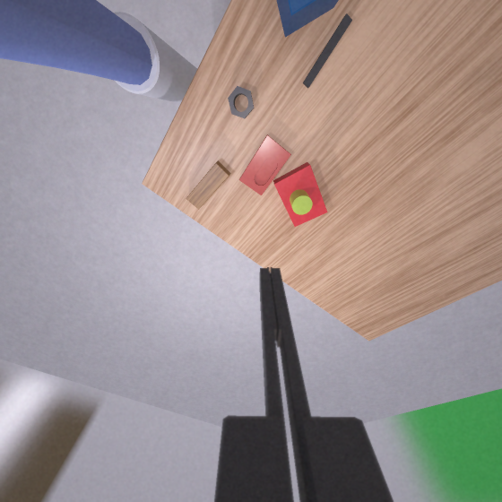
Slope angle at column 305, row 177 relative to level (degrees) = 0
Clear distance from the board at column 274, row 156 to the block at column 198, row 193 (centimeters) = 2
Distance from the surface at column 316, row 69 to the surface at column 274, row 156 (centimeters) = 13
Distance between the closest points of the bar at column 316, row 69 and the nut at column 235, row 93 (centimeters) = 8
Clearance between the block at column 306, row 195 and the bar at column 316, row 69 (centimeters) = 11
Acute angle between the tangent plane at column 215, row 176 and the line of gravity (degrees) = 90
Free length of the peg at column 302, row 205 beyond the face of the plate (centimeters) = 4
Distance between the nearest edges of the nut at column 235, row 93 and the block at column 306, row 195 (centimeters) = 12
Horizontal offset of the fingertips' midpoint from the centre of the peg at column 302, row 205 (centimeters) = 10
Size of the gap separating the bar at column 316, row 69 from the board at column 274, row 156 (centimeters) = 9
